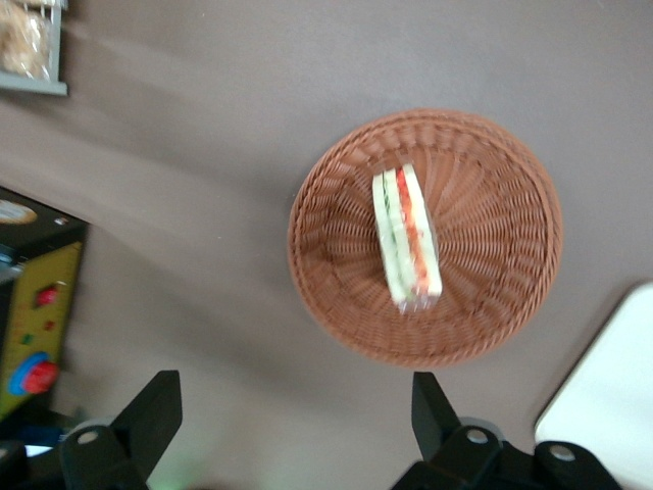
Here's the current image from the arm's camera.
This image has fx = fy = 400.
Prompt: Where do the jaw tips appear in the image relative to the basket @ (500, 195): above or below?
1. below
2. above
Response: 1. below

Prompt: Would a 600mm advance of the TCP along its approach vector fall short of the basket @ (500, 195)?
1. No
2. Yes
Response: 1. No

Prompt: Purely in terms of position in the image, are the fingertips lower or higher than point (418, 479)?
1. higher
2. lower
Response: 1. higher

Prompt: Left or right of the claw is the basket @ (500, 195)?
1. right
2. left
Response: 1. right

